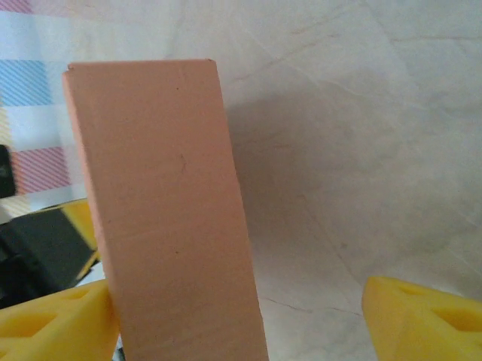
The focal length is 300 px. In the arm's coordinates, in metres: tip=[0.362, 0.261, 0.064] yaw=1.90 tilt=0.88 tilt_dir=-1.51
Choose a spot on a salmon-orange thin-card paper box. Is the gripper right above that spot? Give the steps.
Salmon-orange thin-card paper box: at (151, 131)
Where the gripper would land: (242, 292)
Error right in the image ≈ -0.014 m
Error up in the image ≈ 0.050 m
Image right, in the arm's axes = (cos(yaw), sin(yaw)) = (cos(1.90), sin(1.90)) = (-0.323, 0.946)
Image up, in the arm's axes = (-sin(yaw), cos(yaw)) = (-0.946, -0.323)
Move = error right × image right + error up × image up = -0.014 × (-0.323, 0.946) + 0.050 × (-0.946, -0.323) = (-0.043, -0.029) m
New position = tip + move = (0.362, 0.261) + (-0.043, -0.029) = (0.319, 0.232) m
Distance to move = √((-0.043)² + (-0.029)²) = 0.052 m
Lined up (within 0.02 m)? 0.052 ≥ 0.02, so no
